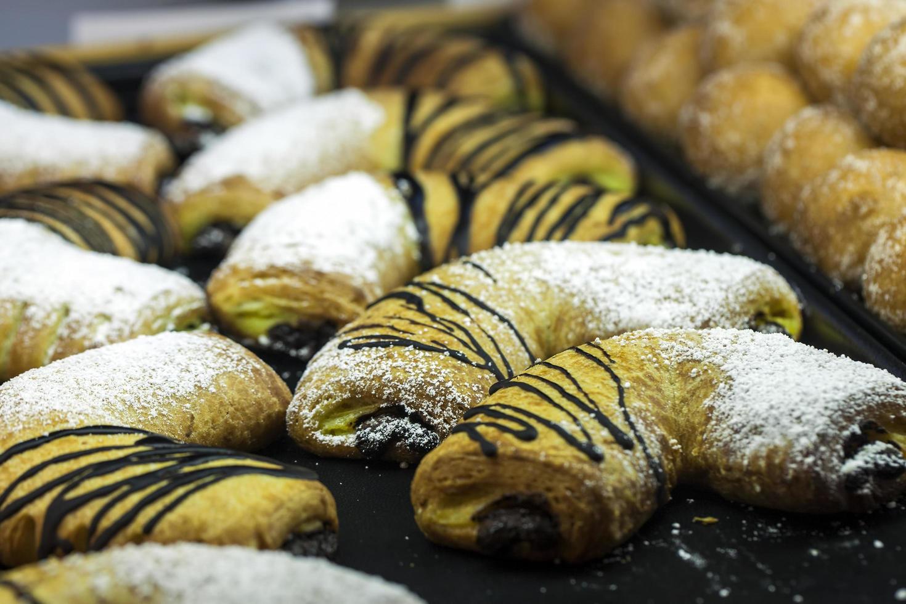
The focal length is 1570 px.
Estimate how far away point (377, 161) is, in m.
0.786
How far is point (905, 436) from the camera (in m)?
0.518
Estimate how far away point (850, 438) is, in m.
0.507
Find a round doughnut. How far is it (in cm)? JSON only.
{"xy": [736, 121], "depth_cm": 70.2}
